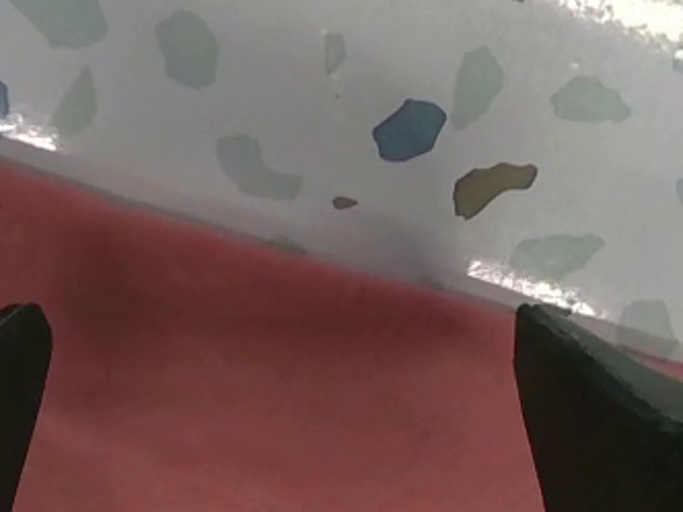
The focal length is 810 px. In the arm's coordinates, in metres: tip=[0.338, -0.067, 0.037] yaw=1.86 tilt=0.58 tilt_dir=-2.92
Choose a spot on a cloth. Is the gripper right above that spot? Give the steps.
Cloth: pixel (278, 482)
Spot straight below the gripper: (276, 270)
Offset right in the image ~ 0.000 m
Offset up in the image ~ -0.053 m
Image right, in the arm's axes = (cos(yaw), sin(yaw)) = (cos(1.86), sin(1.86)) = (-0.285, 0.958)
Image up, in the arm's axes = (-sin(yaw), cos(yaw)) = (-0.958, -0.285)
Move = offset right * image right + offset up * image up = 0.000 * (-0.285, 0.958) + (-0.053) * (-0.958, -0.285) = (0.051, 0.015) m
Target = tip + move = (0.338, -0.067) + (0.051, 0.015) = (0.389, -0.052) m
Length of the move = sqrt(0.051**2 + 0.015**2) = 0.053 m
Lined up (within 0.02 m)? 0.053 >= 0.02, so no
